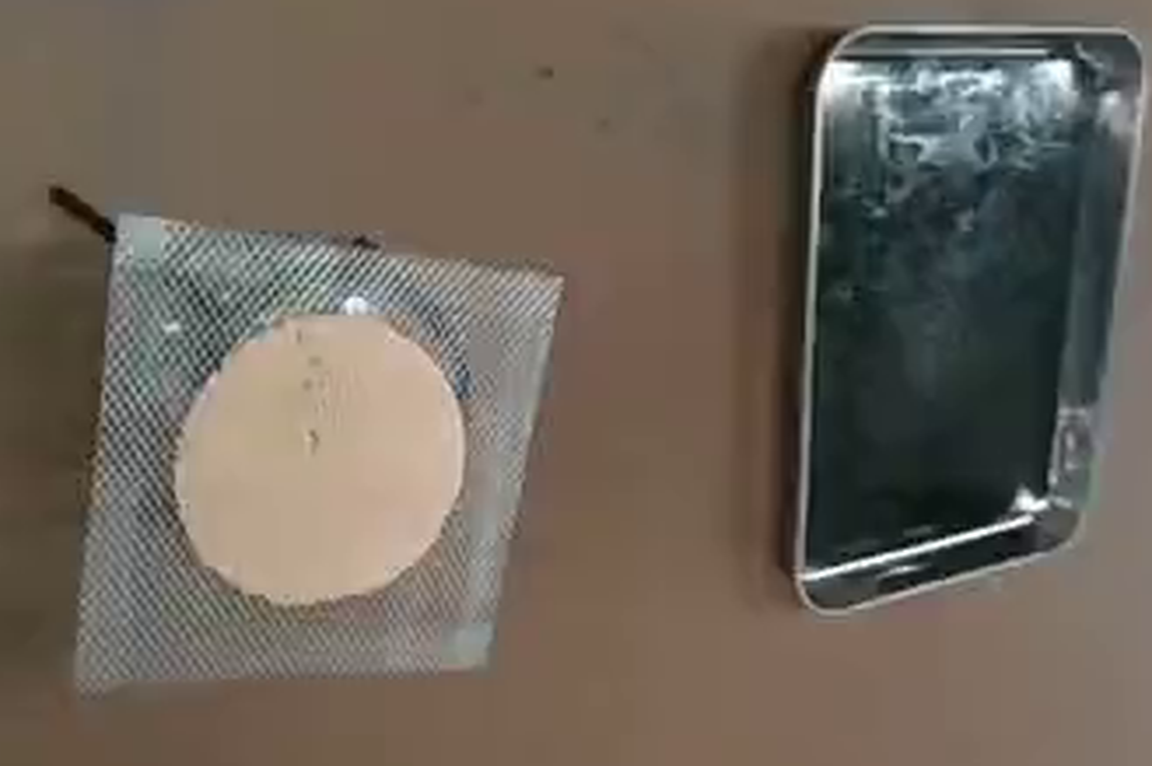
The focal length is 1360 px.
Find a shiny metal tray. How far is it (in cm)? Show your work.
Position in the image: (971, 148)
Opposite edges: (954, 578), (981, 30)
Span in pixels = √((981 - 954)² + (578 - 30)²) = 549 px
True span ≈ 26.6 cm
Distance = focal length · true span / span in pixels = 1360 · 26.6 / 549 = 65.9 cm
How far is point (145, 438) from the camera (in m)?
0.34
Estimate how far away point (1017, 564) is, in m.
0.74
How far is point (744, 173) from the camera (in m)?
0.57
